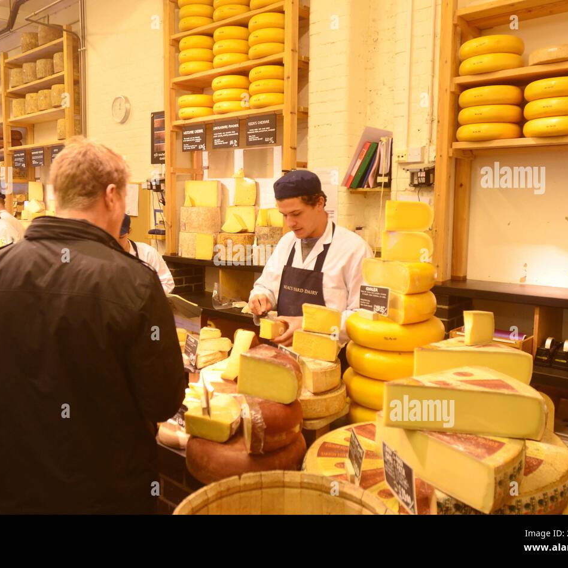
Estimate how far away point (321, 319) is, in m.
1.861
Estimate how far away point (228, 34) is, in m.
4.281
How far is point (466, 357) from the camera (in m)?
1.444
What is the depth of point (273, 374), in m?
1.435
